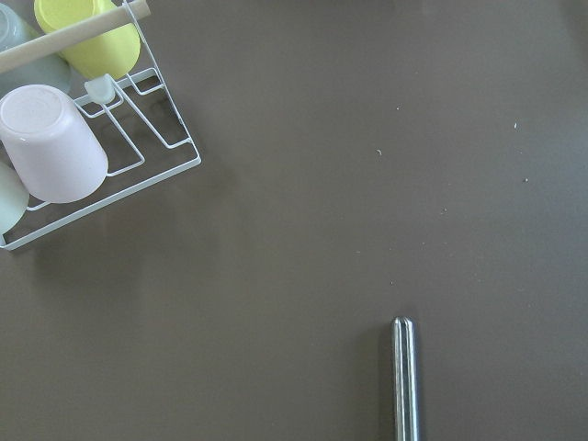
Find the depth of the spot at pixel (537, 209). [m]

0.500 m

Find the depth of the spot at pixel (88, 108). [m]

0.503 m

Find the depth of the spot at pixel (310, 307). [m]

0.457 m

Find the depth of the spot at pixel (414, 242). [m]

0.482 m

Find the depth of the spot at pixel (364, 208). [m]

0.490 m

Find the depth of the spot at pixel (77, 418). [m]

0.417 m

